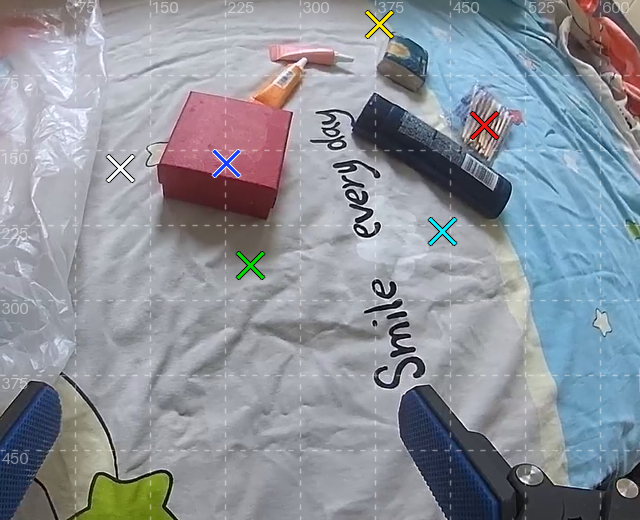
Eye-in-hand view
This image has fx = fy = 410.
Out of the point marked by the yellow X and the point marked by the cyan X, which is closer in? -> the point marked by the cyan X
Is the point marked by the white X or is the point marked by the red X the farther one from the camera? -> the point marked by the red X
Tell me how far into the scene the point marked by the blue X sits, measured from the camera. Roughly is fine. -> 0.22 meters
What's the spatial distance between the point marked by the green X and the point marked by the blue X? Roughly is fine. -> 0.06 meters
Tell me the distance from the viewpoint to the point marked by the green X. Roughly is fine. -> 0.24 meters
